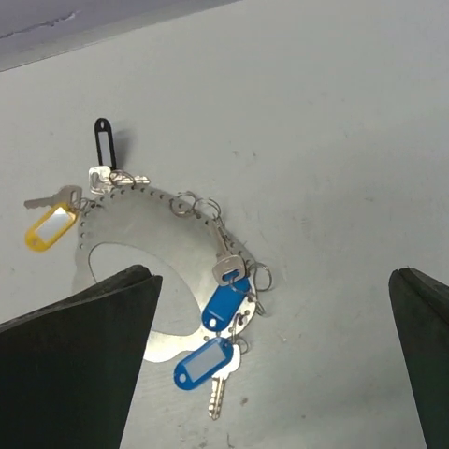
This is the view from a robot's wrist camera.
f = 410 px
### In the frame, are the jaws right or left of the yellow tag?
Right.

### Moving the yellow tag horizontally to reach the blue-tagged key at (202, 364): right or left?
Right.

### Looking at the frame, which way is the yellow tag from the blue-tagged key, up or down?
Up.

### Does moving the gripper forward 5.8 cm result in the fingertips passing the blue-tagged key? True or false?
True.

